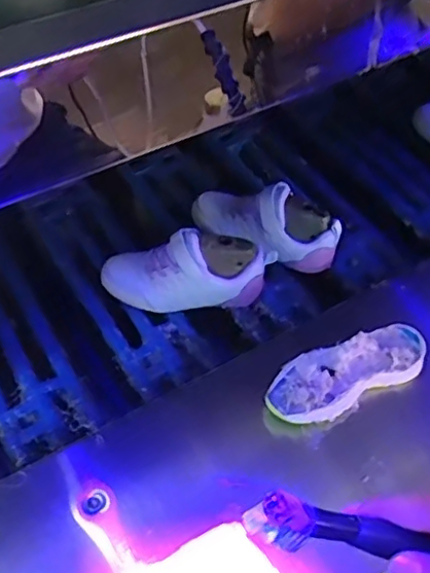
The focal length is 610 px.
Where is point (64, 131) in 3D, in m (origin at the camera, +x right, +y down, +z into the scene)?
(-0.252, -0.258, 1.030)

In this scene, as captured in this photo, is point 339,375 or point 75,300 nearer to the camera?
point 339,375

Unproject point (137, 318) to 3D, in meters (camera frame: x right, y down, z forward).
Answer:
(-0.091, 0.038, 0.710)

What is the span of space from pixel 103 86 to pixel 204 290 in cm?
55.6

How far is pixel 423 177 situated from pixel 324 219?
0.890 feet

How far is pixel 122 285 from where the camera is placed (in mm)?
701

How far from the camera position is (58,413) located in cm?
62.4

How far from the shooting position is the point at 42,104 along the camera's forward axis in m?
0.997

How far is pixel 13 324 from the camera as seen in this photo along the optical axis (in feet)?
2.316

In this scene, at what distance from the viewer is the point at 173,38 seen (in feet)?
3.323

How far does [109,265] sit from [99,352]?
106mm

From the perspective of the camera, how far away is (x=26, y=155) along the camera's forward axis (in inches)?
39.50

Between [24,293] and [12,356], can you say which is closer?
[12,356]

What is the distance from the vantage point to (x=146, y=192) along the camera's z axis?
85.9cm

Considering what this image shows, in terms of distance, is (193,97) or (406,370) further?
(193,97)

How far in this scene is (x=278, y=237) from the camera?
72.6 centimetres

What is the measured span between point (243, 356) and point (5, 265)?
33.1cm

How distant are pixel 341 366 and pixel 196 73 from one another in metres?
0.631

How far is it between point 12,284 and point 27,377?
0.147 metres

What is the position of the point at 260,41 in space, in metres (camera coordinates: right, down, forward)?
(0.087, -0.464, 1.184)

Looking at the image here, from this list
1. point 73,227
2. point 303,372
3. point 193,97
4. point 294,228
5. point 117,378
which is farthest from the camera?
point 193,97

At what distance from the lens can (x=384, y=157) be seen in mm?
946

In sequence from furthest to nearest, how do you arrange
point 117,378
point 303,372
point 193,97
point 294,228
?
point 193,97 > point 294,228 > point 117,378 > point 303,372
